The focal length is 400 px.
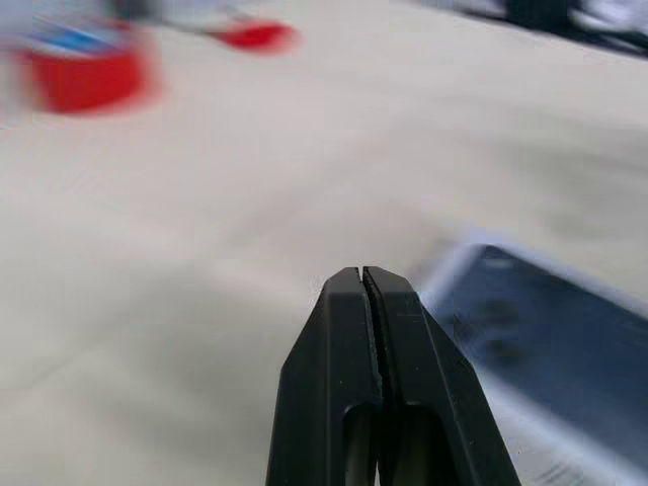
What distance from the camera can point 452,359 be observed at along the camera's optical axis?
0.210ft

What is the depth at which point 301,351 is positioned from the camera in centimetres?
6.7

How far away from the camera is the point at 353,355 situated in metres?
0.062

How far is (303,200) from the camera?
0.265 m

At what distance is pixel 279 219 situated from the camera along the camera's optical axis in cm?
25.2

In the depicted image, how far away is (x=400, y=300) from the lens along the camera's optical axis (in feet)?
0.241

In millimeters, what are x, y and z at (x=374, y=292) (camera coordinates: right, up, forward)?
(10, -9, 77)

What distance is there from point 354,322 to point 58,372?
0.169m

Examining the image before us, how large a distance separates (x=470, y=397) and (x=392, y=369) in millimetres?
12

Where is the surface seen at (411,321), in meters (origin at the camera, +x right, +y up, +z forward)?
(0.015, -0.013, 0.069)

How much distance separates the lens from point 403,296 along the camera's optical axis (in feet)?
0.246

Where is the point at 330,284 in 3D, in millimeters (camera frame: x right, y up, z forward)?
(1, -8, 84)

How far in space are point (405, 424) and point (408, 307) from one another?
21 mm

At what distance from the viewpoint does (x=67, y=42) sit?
0.340 m

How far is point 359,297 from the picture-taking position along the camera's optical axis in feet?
0.249
